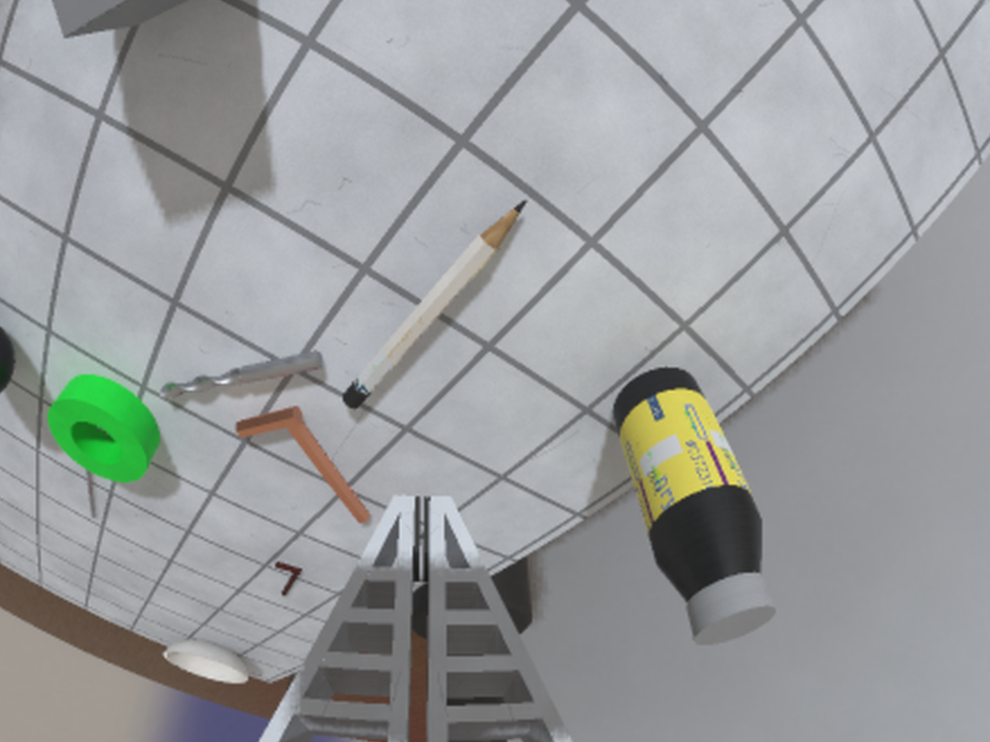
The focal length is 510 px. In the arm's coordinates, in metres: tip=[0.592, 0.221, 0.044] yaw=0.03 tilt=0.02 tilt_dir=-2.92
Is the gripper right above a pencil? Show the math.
Pencil: pixel (431, 307)
Going straight down, the gripper lands at: (431, 302)
Error right in the image ≈ 0.000 m
Error up in the image ≈ -0.002 m
Image right, in the arm's axes = (cos(yaw), sin(yaw)) = (cos(0.03), sin(0.03)) = (1.000, 0.030)
Image up, in the arm's axes = (-sin(yaw), cos(yaw)) = (-0.030, 1.000)
Move = error right * image right + error up * image up = 0.000 * (1.000, 0.030) + (-0.002) * (-0.030, 1.000) = (0.000, -0.002) m
Goal = tip + move = (0.592, 0.221) + (0.000, -0.002) = (0.592, 0.219) m
Length of the move = sqrt(0.000^2 + (-0.002)^2) = 0.002 m
Lined up (within 0.02 m)? 0.002 < 0.02, so yes
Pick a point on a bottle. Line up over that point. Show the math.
Bottle: pixel (695, 504)
Going straight down, the gripper lands at: (431, 302)
Error right in the image ≈ 0.093 m
Error up in the image ≈ -0.036 m
Image right, in the arm's axes = (cos(yaw), sin(yaw)) = (cos(0.03), sin(0.03)) = (1.000, 0.030)
Image up, in the arm's axes = (-sin(yaw), cos(yaw)) = (-0.030, 1.000)
Move = error right * image right + error up * image up = 0.093 * (1.000, 0.030) + (-0.036) * (-0.030, 1.000) = (0.094, -0.033) m
Goal = tip + move = (0.592, 0.221) + (0.094, -0.033) = (0.686, 0.188) m
Length of the move = sqrt(0.094^2 + (-0.033)^2) = 0.100 m
Lined up already (within 0.02 m)? 0.100 >= 0.02, so no
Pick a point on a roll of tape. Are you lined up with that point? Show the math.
Roll of tape: pixel (116, 418)
Going straight down, the gripper lands at: (431, 302)
Error right in the image ≈ -0.150 m
Error up in the image ≈ -0.059 m
Image right, in the arm's axes = (cos(yaw), sin(yaw)) = (cos(0.03), sin(0.03)) = (1.000, 0.030)
Image up, in the arm's axes = (-sin(yaw), cos(yaw)) = (-0.030, 1.000)
Move = error right * image right + error up * image up = -0.150 * (1.000, 0.030) + (-0.059) * (-0.030, 1.000) = (-0.148, -0.064) m
Goal = tip + move = (0.592, 0.221) + (-0.148, -0.064) = (0.444, 0.157) m
Length of the move = sqrt((-0.148)^2 + (-0.064)^2) = 0.161 m
Lined up (within 0.02 m)? 0.161 >= 0.02, so no
